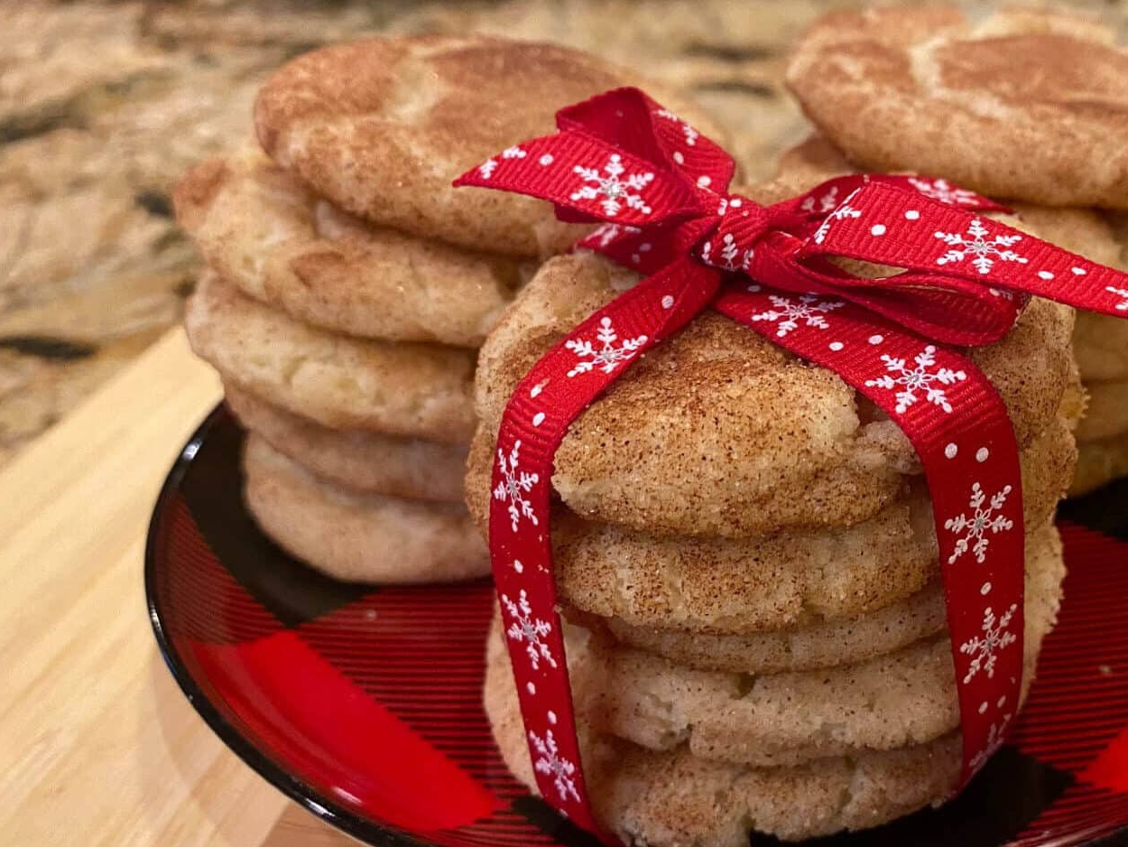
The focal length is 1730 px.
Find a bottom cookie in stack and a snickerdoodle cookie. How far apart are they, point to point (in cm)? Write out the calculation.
Bottom cookie in stack: at (783, 702), depth ≈ 22.5 cm
Snickerdoodle cookie: at (738, 417), depth ≈ 20.7 cm
Offset in the image plane ≈ 3.7 cm
Depth offset = 22.5 − 20.7 = 1.8 cm
Total distance = √(offset in the image plane² + depth offset²) = √(3.7² + 1.8²) = 4.1 cm
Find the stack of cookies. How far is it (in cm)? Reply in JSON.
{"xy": [753, 574], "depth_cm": 20.9}
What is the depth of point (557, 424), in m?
0.21
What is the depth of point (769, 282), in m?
0.22
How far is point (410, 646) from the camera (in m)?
0.28
